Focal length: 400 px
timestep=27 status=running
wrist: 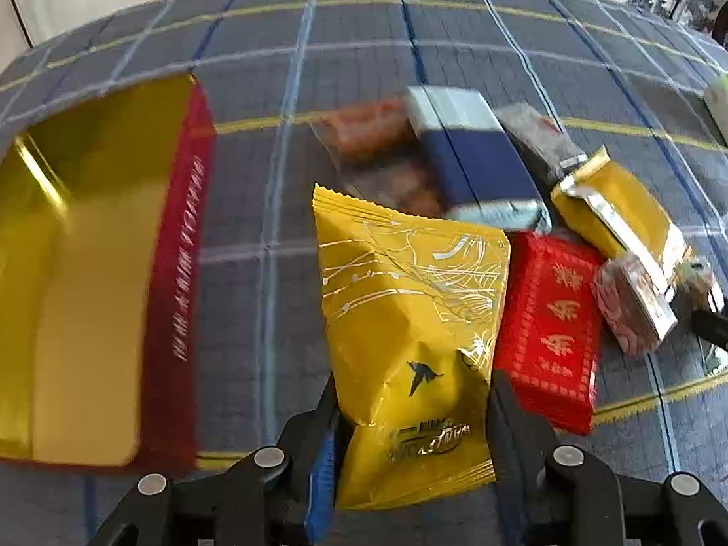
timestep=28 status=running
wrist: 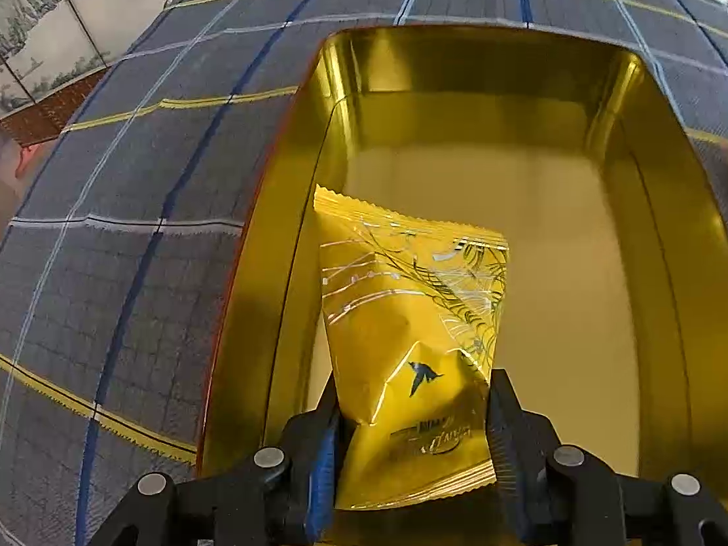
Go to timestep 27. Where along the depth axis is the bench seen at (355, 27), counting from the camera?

13.0 in

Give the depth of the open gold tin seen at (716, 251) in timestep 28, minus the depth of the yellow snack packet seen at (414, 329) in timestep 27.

1.2 in

